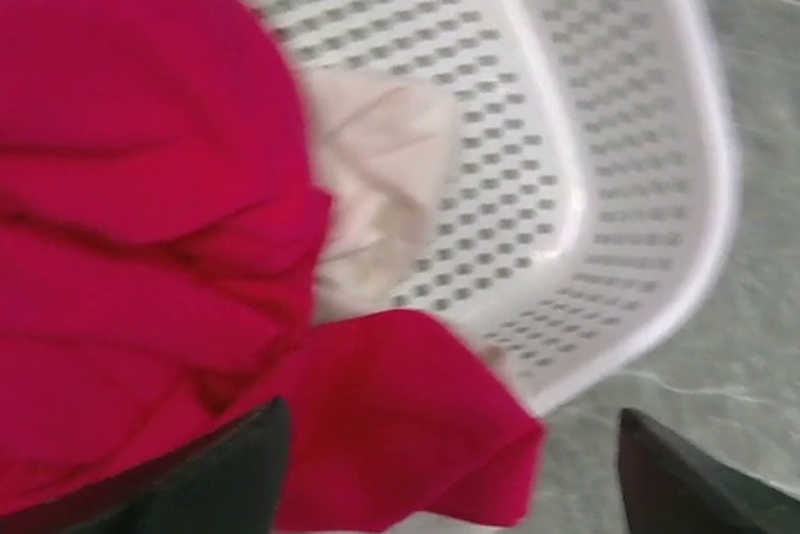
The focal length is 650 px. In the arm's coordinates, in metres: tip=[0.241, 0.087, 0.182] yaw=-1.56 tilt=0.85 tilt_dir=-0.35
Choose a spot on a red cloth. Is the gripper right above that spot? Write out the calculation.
Red cloth: at (139, 214)
Spot straight below the gripper: (368, 367)
Offset right in the image ≈ -0.070 m
Offset up in the image ≈ 0.051 m
Image right, in the arm's axes = (cos(yaw), sin(yaw)) = (cos(-1.56), sin(-1.56)) = (0.011, -1.000)
Image up, in the arm's axes = (-sin(yaw), cos(yaw)) = (1.000, 0.011)
Move = offset right × image right + offset up × image up = -0.070 × (0.011, -1.000) + 0.051 × (1.000, 0.011) = (0.050, 0.071) m
Target = tip + move = (0.241, 0.087) + (0.050, 0.071) = (0.291, 0.158) m
Length of the move = √(0.050² + 0.071²) = 0.087 m
Lined up (within 0.02 m)? 0.087 ≥ 0.02, so no
